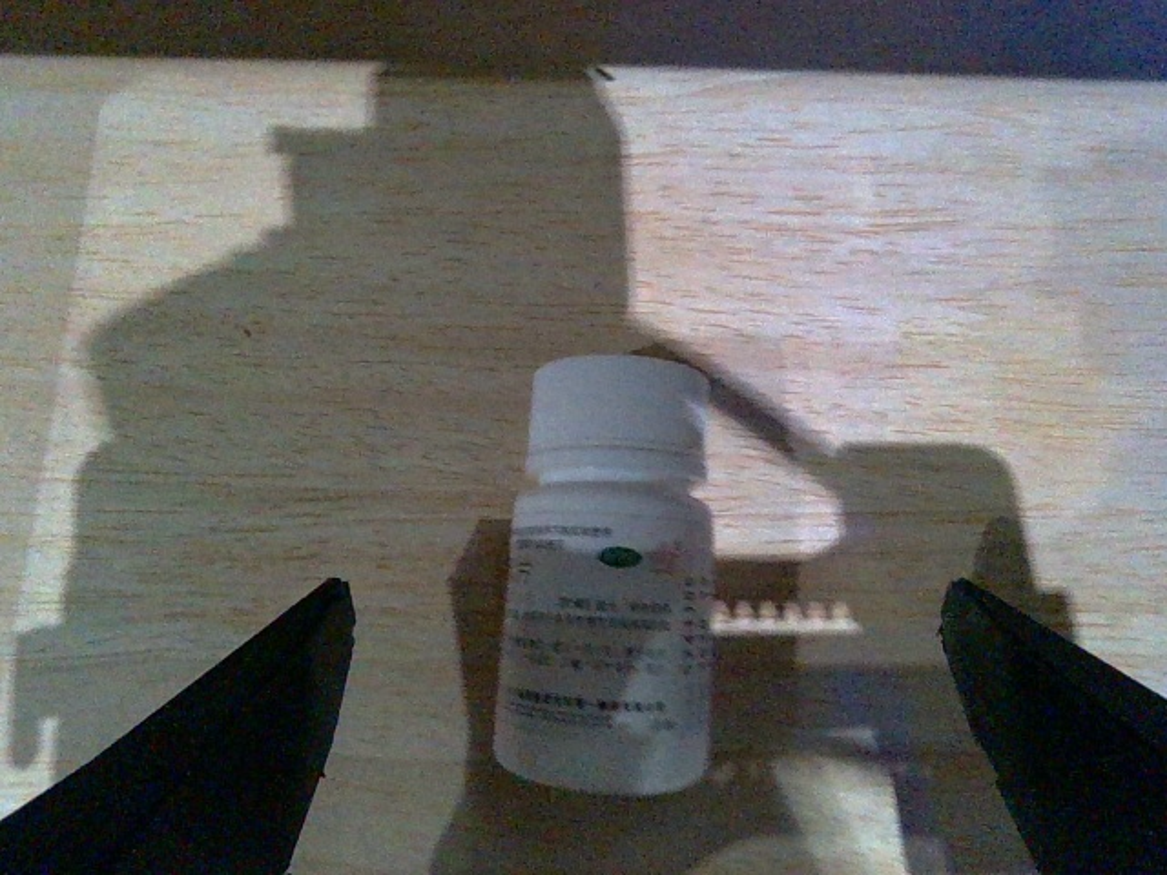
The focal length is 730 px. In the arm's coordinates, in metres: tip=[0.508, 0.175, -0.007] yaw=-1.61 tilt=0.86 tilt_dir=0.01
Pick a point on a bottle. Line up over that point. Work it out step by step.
Bottle: pixel (606, 602)
Where the gripper would land: (641, 608)
Gap right in the image: about -0.004 m
Gap up in the image: about 0.000 m
Image right, in the arm's axes = (cos(yaw), sin(yaw)) = (cos(-1.61), sin(-1.61)) = (-0.039, -0.999)
Image up, in the arm's axes = (-sin(yaw), cos(yaw)) = (0.999, -0.039)
Move = gap right * image right + gap up * image up = -0.004 * (-0.039, -0.999) + 0.000 * (0.999, -0.039) = (0.000, 0.004) m
Goal = tip + move = (0.508, 0.175) + (0.000, 0.004) = (0.508, 0.179) m
Distance to move = sqrt(0.000^2 + 0.004^2) = 0.004 m
Lined up to begin with (within 0.02 m)? 0.004 < 0.02, so yes
